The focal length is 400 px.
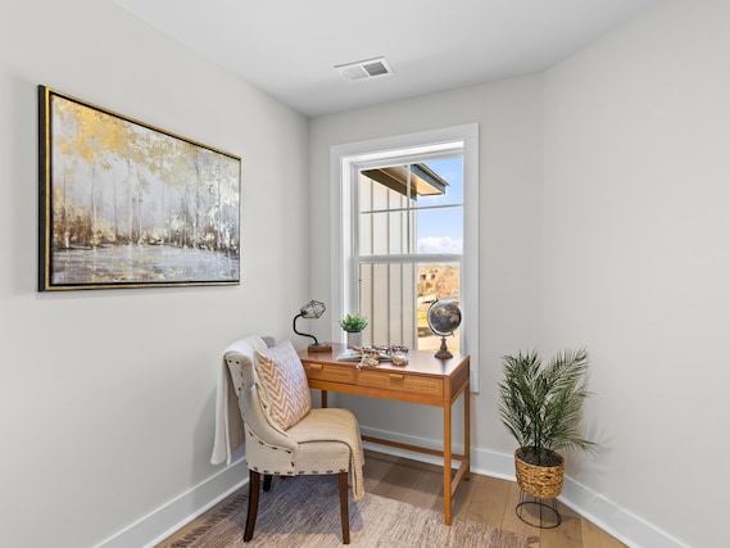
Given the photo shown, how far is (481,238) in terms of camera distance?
2.63 meters

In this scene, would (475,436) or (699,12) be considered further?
(475,436)

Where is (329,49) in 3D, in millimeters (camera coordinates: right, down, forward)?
(-193, -1216, 2176)

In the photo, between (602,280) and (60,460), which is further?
(602,280)

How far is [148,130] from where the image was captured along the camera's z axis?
1.93 meters

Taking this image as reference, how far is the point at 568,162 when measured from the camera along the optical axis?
2283 millimetres

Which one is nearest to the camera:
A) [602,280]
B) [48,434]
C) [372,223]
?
[48,434]

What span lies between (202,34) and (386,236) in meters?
1.72

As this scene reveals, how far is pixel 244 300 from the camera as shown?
8.30 ft

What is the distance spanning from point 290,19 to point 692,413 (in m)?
2.53

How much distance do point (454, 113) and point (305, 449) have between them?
2.24 m

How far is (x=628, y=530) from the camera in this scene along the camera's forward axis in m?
1.93

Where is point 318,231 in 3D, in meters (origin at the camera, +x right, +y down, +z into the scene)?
(-0.36, -0.33, 3.15)

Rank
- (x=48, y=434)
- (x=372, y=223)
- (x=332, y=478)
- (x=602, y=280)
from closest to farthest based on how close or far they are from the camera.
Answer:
(x=48, y=434), (x=602, y=280), (x=332, y=478), (x=372, y=223)

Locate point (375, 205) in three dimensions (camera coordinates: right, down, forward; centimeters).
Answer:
(8, -53, 314)

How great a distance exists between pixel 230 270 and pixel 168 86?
101cm

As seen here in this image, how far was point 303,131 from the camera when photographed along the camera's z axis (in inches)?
122

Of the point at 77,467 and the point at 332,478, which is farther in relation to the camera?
the point at 332,478

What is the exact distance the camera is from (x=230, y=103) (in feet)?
7.93

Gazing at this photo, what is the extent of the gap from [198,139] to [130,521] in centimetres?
192

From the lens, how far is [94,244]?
1.71m

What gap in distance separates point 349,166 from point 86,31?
178 cm

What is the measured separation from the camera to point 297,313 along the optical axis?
119 inches
